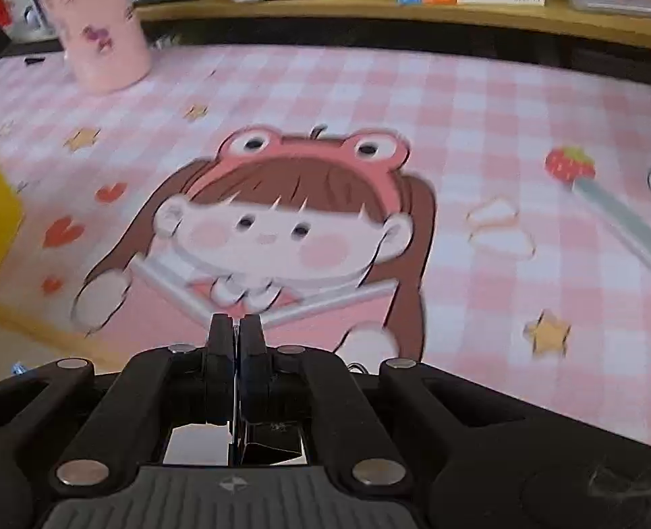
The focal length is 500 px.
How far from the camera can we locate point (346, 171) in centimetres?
33.7

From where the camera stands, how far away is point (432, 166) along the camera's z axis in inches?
13.03

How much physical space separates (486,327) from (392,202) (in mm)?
104

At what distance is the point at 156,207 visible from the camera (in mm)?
334

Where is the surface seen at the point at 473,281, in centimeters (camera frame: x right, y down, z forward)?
(8.1, 1.0, 26.7)

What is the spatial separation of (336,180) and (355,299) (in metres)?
0.10

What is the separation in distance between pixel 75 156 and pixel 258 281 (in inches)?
9.07

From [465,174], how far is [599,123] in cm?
13.5

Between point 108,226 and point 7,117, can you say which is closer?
point 108,226

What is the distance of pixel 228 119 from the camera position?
0.40m

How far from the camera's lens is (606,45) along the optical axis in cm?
39.3

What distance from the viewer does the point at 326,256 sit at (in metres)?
0.29

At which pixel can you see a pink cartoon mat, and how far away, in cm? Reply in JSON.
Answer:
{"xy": [316, 164], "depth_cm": 34.5}

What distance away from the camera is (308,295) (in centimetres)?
27.3

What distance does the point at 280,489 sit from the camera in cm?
5.7

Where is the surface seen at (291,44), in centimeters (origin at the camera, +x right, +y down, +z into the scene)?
(-3.1, -23.0, 49.4)

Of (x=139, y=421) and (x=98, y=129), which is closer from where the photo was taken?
(x=139, y=421)

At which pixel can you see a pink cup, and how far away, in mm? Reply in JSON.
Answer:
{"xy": [90, 39], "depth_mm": 412}
